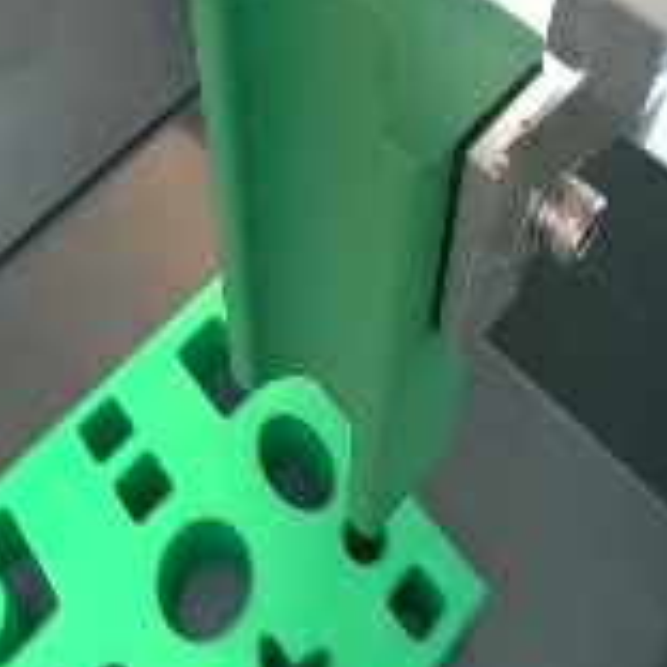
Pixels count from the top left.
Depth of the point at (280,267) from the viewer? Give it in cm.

16.9

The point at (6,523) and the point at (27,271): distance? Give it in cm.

17.7

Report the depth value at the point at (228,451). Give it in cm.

39.8

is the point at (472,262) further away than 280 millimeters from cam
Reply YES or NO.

NO

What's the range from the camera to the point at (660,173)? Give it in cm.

36.8

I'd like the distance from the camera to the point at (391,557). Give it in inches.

14.7

